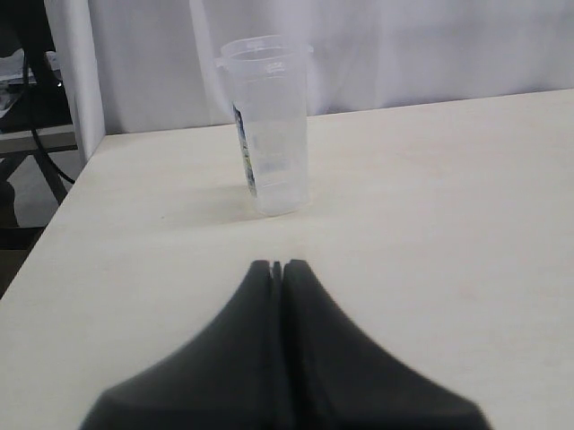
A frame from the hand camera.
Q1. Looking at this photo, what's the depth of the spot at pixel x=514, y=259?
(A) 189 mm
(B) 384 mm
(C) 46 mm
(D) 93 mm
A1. B

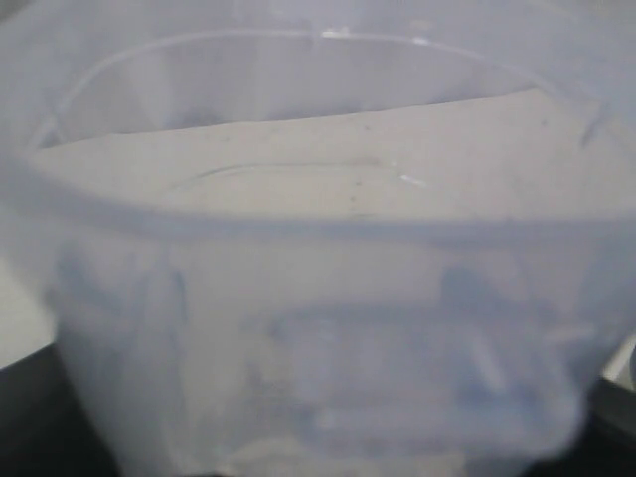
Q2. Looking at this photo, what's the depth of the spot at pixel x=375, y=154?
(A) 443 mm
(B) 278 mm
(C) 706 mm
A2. A

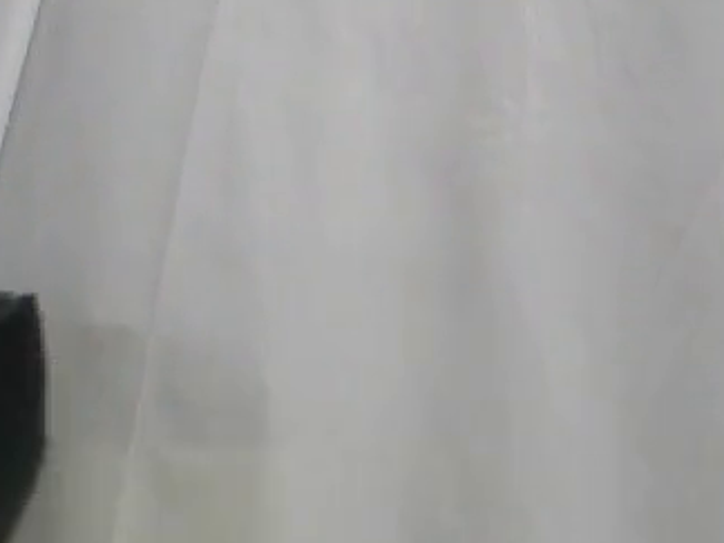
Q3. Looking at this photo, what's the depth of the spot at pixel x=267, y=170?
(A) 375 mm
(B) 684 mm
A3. B

